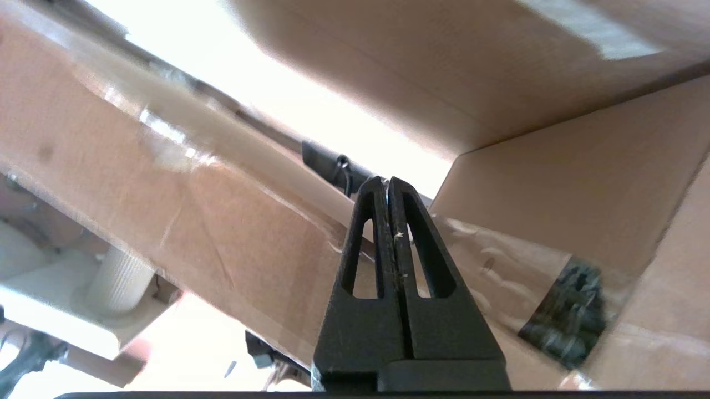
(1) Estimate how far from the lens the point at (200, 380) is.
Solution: 59.2 inches
